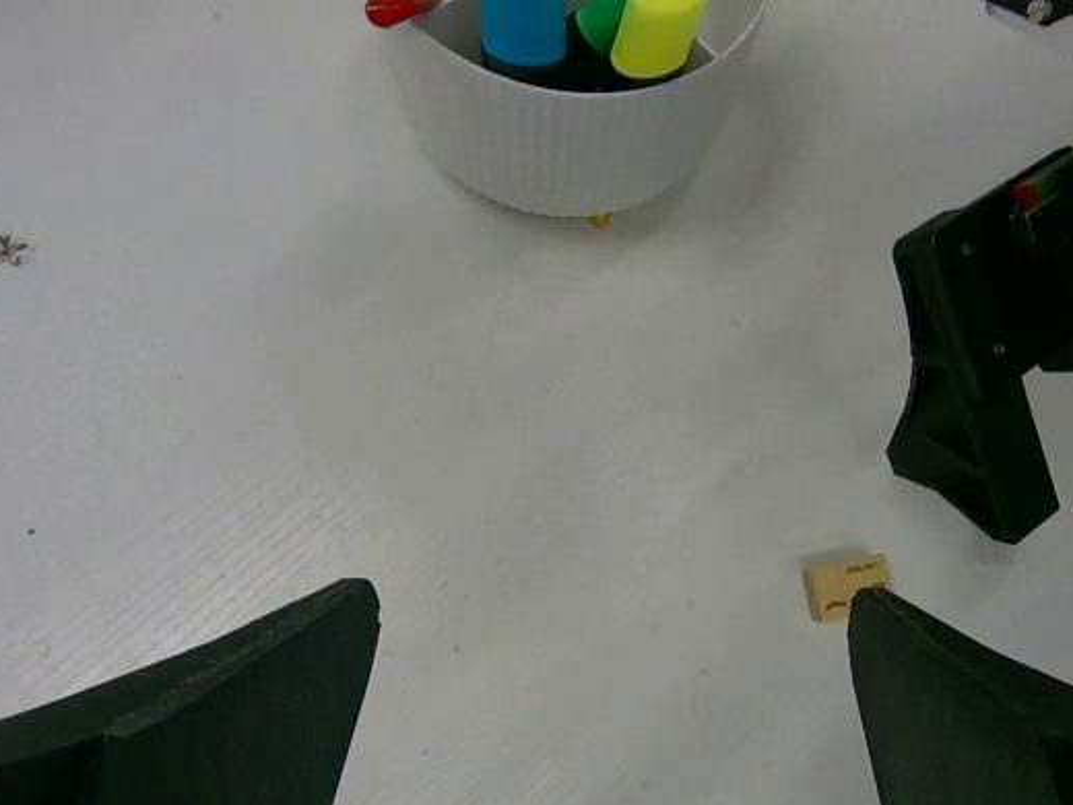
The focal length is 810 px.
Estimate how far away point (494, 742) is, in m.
0.303
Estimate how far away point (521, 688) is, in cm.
30.8
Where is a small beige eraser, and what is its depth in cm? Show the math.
Position in the image: (832, 583)
Edges: (806, 597), (889, 582)
Apparent size = √((889 - 806)² + (597 - 582)²) = 84 px
Real size ≈ 3.5 cm
Distance = focal length · real size / apparent size = 810 · 3.5 / 84 = 33.8 cm
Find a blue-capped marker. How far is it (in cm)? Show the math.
Position in the image: (525, 31)
Edges: (481, 42), (566, 42)
Apparent size = 566 - 481 = 85 px
Real size ≈ 2.7 cm
Distance = focal length · real size / apparent size = 810 · 2.7 / 85 = 25.7 cm
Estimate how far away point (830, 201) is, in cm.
37.8
